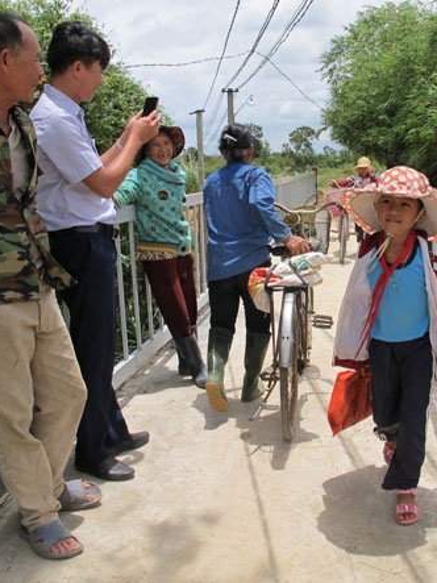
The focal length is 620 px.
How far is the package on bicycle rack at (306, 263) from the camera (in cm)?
342.8
